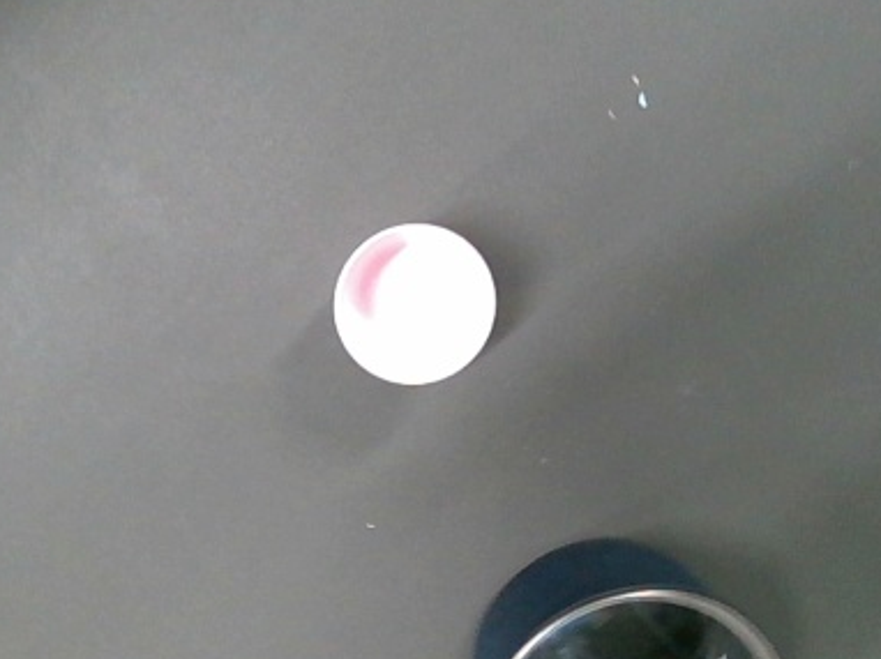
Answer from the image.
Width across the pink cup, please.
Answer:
The real width of the pink cup is roughly 78 mm.
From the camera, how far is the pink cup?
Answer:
The pink cup lies at roughly 430 mm from the camera.
